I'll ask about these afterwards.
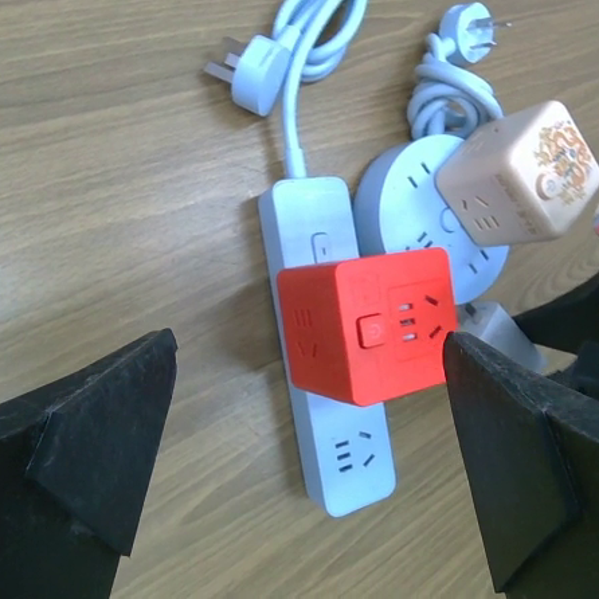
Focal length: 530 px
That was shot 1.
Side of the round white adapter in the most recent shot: right.
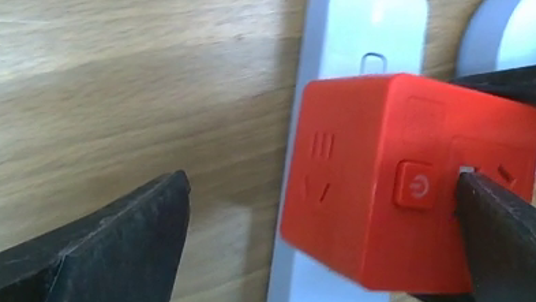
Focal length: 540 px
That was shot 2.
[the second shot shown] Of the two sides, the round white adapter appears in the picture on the right.
